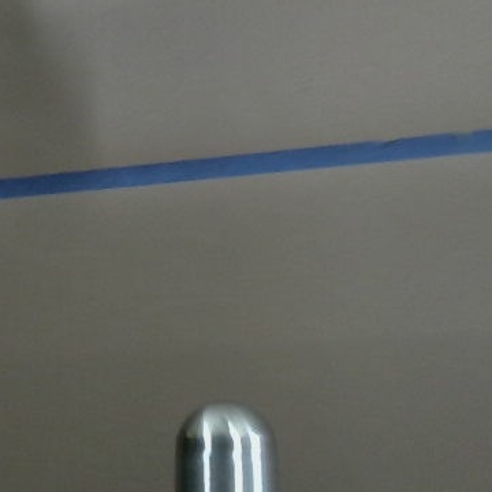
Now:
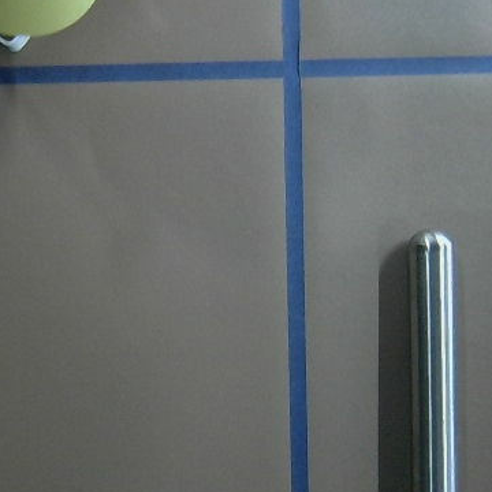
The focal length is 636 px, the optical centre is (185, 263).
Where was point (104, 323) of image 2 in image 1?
out of view
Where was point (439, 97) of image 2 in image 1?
[56, 220]
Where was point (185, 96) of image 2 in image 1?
out of view
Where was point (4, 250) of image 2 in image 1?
out of view
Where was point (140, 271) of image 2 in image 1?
out of view
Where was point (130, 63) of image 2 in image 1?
out of view
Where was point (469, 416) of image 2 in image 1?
out of view
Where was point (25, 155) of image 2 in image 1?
out of view
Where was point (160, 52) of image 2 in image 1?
out of view
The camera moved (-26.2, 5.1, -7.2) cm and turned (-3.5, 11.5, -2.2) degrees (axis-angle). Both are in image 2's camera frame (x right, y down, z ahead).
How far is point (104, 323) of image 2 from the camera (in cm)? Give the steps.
Same point in image 1: out of view, so can't triangulate
Depth ~ 35.8 cm
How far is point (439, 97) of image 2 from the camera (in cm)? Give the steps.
Same point in image 1: (56, 220)
Lens distortion: small
Without the rotation = (56, 220) rotated by (3.5, -11.5, 2.2) degrees = (-83, 169)
Disparity in x = -83 - 439 = -522 px
Pixels from centre = -83 - 185 = -268 px
Depth = (focal length * move right - pixels from centre * move ahead) / disparity = (636 * (-26.2) - (-268) * (-7.2)) / (-522) = (-16663.2 - 1929.6) / (-522) = -18592.8 / (-522) = 35.6 cm
